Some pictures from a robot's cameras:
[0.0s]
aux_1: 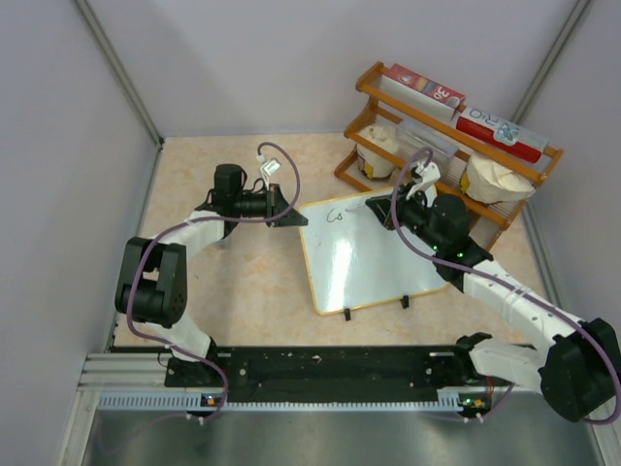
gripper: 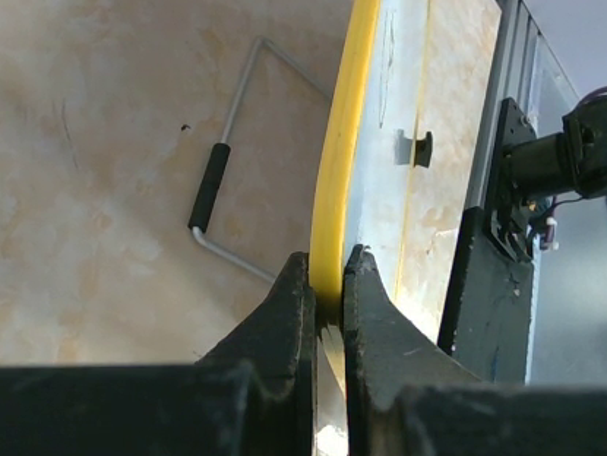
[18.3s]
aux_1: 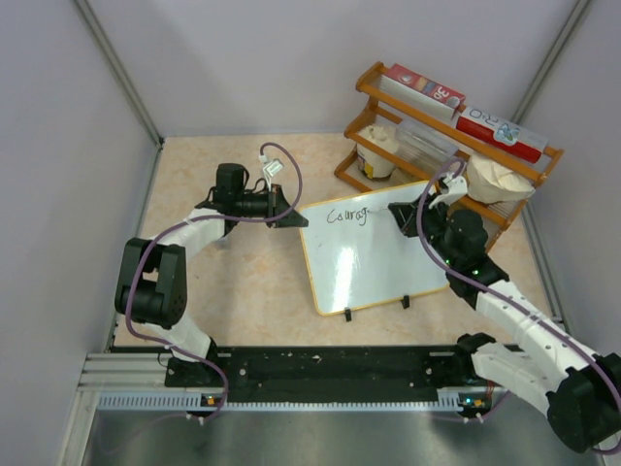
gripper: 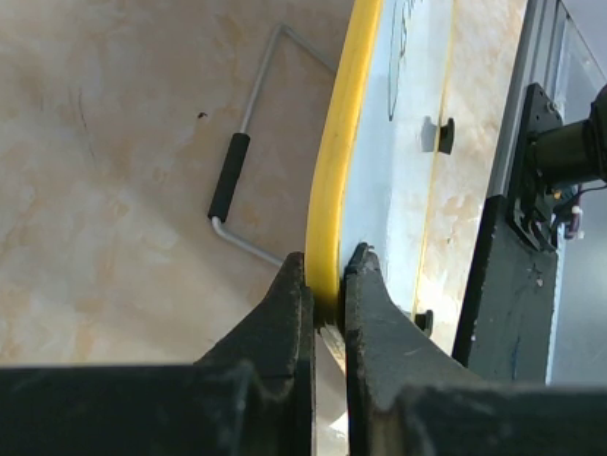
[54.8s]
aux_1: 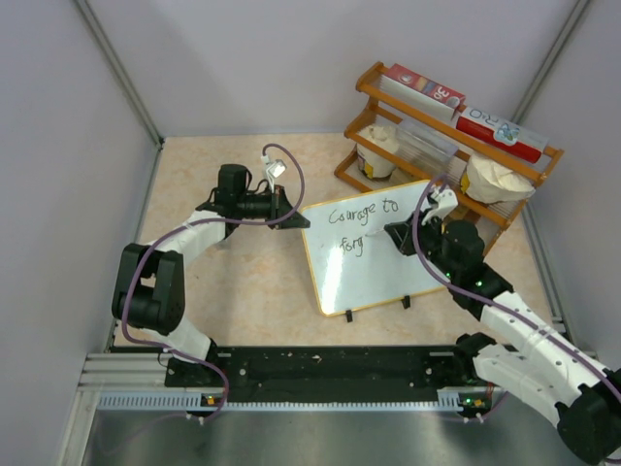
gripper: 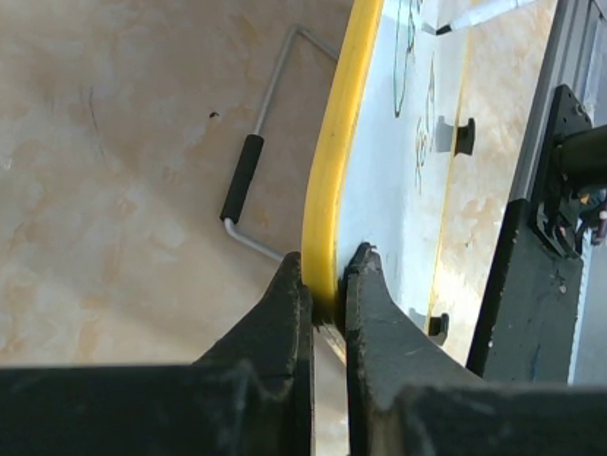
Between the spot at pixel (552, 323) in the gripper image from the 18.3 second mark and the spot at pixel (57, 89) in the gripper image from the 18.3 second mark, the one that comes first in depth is the spot at pixel (57, 89) in the gripper image from the 18.3 second mark.
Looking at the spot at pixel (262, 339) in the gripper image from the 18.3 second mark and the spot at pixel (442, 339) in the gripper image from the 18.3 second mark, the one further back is the spot at pixel (442, 339) in the gripper image from the 18.3 second mark.
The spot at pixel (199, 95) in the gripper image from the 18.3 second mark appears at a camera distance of 309 millimetres.
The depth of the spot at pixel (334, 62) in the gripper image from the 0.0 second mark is 421 millimetres.
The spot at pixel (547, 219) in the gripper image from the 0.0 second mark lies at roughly 641 millimetres from the camera.
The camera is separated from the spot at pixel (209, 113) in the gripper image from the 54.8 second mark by 299 millimetres.
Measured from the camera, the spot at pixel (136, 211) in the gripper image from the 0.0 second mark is 280 millimetres away.
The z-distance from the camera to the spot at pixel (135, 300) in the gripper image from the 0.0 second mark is 271 millimetres.
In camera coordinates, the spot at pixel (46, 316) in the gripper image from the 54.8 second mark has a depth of 236 millimetres.
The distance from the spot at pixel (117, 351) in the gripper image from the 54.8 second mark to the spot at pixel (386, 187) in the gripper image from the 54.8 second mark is 153 millimetres.
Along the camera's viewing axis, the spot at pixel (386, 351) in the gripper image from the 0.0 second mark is 89 millimetres out.
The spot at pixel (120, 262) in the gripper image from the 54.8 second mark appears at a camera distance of 259 millimetres.
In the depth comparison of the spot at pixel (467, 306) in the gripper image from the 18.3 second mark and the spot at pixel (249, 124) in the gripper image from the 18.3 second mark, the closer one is the spot at pixel (249, 124) in the gripper image from the 18.3 second mark.
